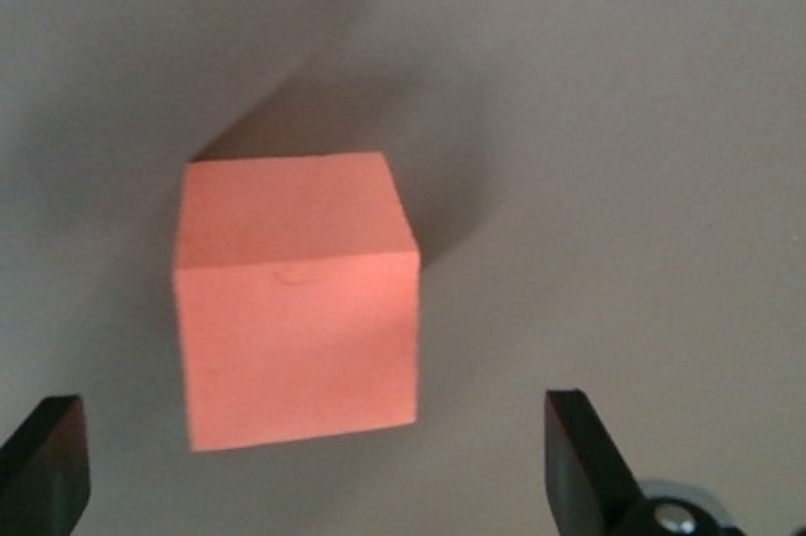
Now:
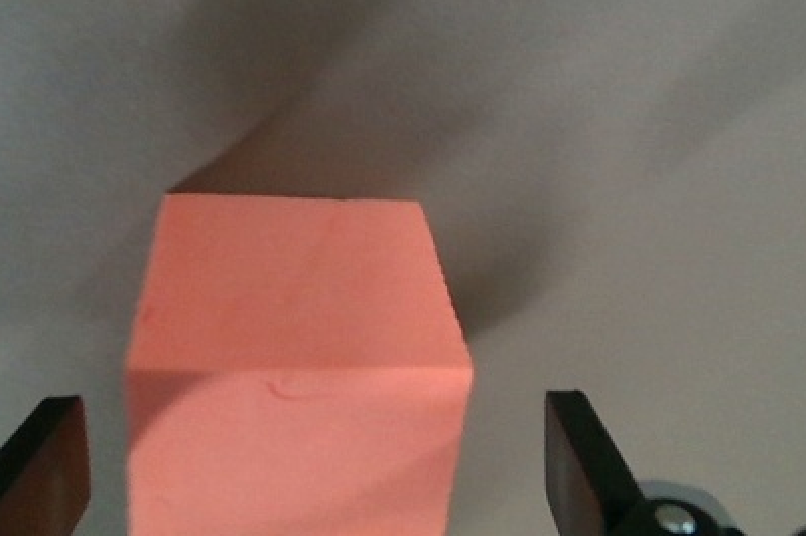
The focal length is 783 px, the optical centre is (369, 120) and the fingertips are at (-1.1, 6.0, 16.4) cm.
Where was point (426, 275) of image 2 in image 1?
[386, 197]
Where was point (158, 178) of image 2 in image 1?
[181, 151]
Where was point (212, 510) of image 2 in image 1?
[246, 377]
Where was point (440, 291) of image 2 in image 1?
[396, 206]
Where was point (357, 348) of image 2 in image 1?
[337, 245]
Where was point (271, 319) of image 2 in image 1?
[275, 235]
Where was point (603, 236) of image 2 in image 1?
[528, 167]
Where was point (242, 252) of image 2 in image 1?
[250, 196]
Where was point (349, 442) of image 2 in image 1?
[337, 313]
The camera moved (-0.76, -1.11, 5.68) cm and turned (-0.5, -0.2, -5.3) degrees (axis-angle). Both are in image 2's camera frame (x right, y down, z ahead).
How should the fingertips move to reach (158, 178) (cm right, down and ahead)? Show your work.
In image 1: (181, 151)
Lens distortion: small
Without the rotation = (181, 151) rotated by (0.5, 0.2, 5.3) degrees = (182, 127)
Shift in y = 127 − 178 = -51 px
Pixels from centre = 127 − 120 = 7 px
Depth = (focal length × move down − pixels from centre × move ahead) / shift = (783 × (-1.11) − 7 × 5.68) / (-51) = (-869.13 − 39.76) / (-51) = -908.89 / (-51) = 17.8 cm
Right of the camera = (x − centre x) × depth / focal length = (158 − 369) × 17.8 / 783 = -4.8 cm
Down from the camera = (y − centre y) × depth / focal length = (178 − 120) × 17.8 / 783 = 1.3 cm
From the fingertips = (right, down, depth) − fingertips = (-4.8, 1.3, 17.8) − (-1.1, 6.0, 16.4) = (-3.7, -4.7, 1.4) cm
If I closed now, would that point be between the fingertips? no
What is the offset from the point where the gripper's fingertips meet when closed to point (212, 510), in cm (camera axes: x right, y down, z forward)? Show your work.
In image 1: (246, 377)
Lens distortion: small
Without the rotation = (246, 377) rotated by (0.5, 0.2, 5.3) degrees = (226, 357)
Shift in y = 357 − 510 = -153 px
Pixels from centre = 357 − 120 = 237 px
Depth = (focal length × move down − pixels from centre × move ahead) / shift = (783 × (-1.11) − 237 × 5.68) / (-153) = (-869.13 − 1346.16) / (-153) = -2215.29 / (-153) = 14.5 cm
Right of the camera = (x − centre x) × depth / focal length = (212 − 369) × 14.5 / 783 = -2.9 cm
Down from the camera = (y − centre y) × depth / focal length = (510 − 120) × 14.5 / 783 = 7.2 cm
From the fingertips = (right, down, depth) − fingertips = (-2.9, 7.2, 14.5) − (-1.1, 6.0, 16.4) = (-1.8, 1.2, -1.9) cm
If I closed now, would that point be between the fingertips? maybe
